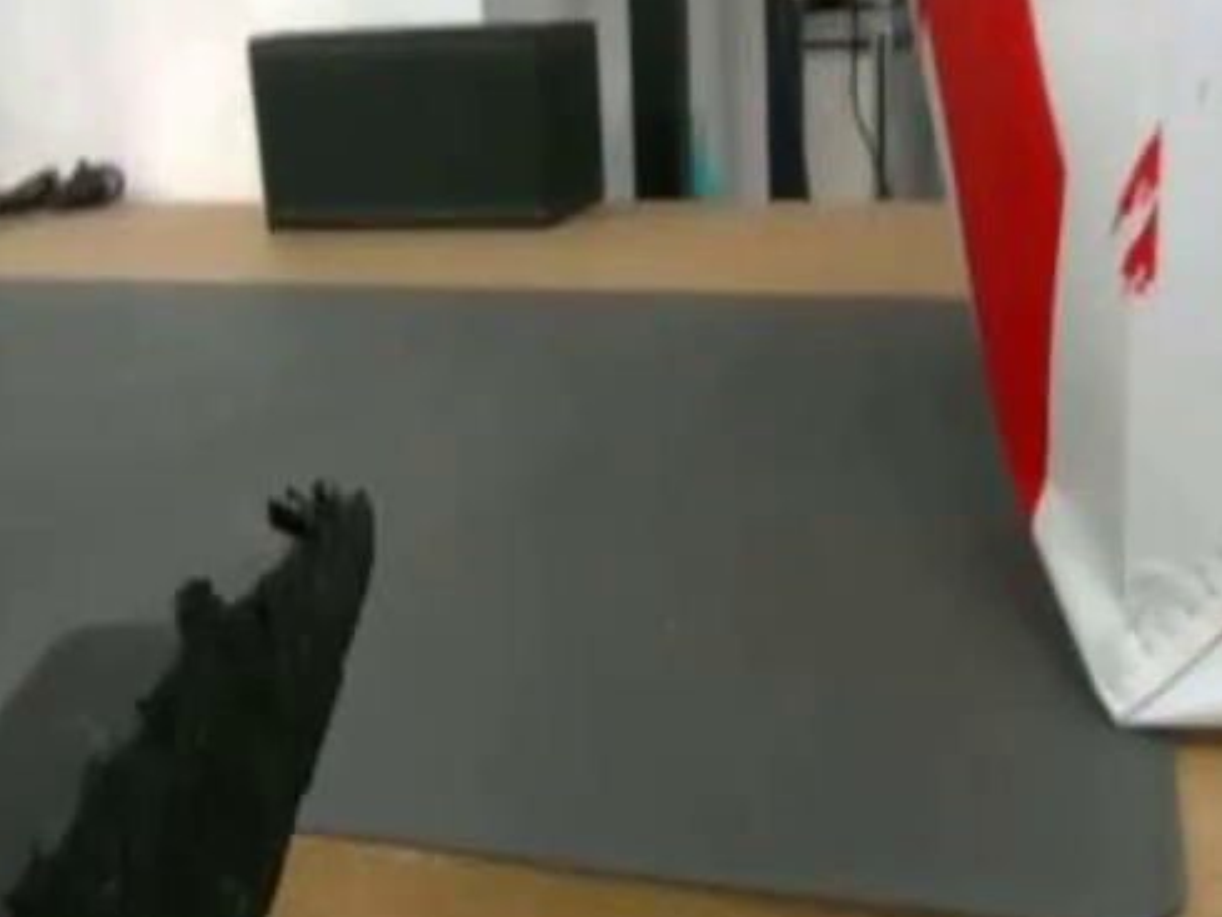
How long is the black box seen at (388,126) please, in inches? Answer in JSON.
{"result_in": 9}
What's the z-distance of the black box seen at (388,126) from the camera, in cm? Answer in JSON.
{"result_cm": 78}
